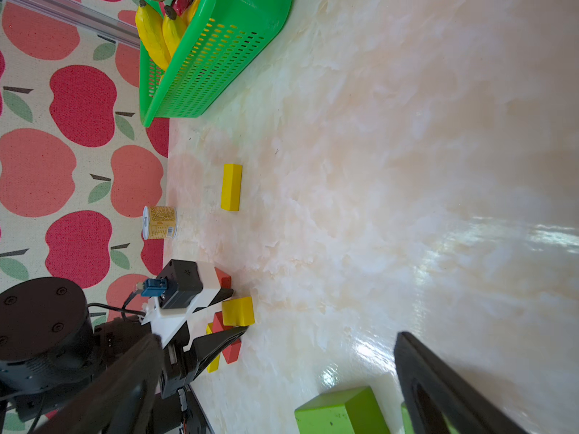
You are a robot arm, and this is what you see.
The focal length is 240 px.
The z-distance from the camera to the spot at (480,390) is 13.7 centimeters.
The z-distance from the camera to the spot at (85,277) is 62.1 centimeters.
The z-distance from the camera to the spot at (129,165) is 66.0 centimeters.
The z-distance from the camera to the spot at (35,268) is 55.0 centimeters.
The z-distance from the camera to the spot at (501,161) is 13.1 centimeters.
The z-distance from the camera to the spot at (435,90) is 15.4 centimeters.
